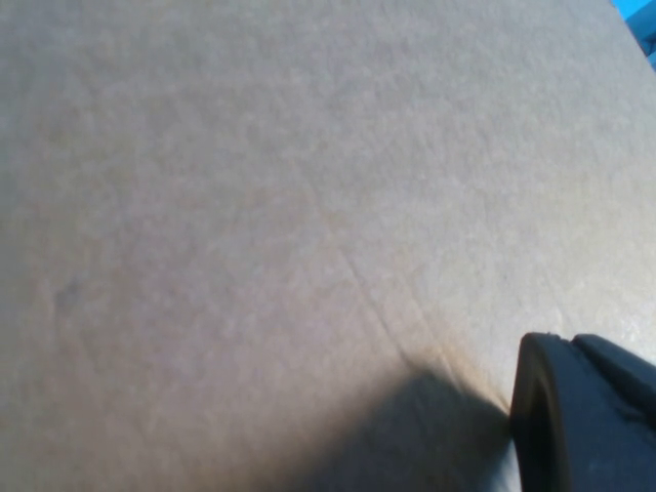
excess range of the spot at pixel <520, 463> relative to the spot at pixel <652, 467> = 32 mm
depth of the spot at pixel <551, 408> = 91 mm
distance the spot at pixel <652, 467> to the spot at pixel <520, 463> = 34 mm
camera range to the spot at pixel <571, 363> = 102 mm
